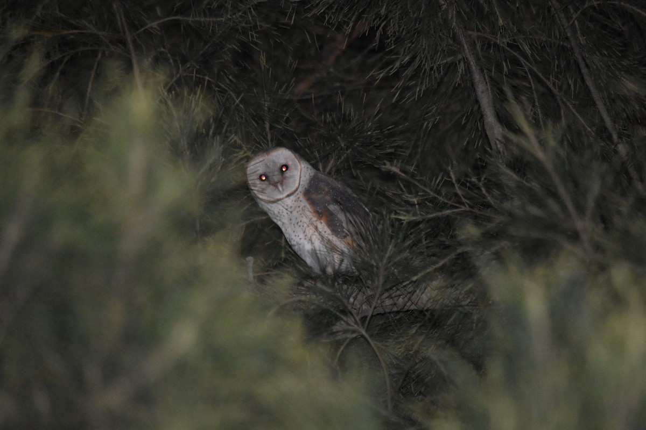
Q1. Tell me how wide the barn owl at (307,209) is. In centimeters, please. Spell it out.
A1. twelve centimetres

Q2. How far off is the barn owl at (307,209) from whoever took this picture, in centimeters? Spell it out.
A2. one hundred fifty-four centimetres

